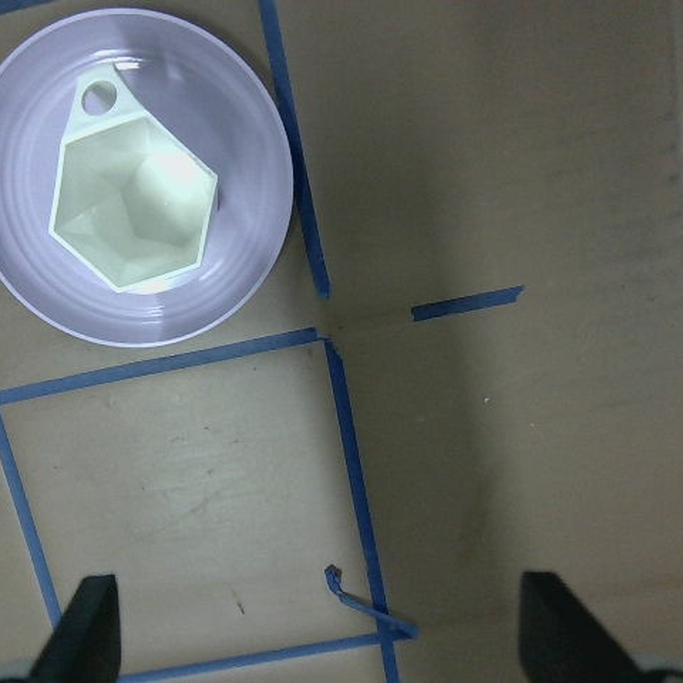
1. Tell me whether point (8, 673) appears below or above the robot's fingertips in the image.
Below
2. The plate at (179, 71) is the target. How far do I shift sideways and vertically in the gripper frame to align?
Left by 6.8 cm / up by 19.7 cm
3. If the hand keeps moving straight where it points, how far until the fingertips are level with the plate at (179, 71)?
26.1 cm
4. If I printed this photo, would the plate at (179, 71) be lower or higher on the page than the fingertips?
Higher
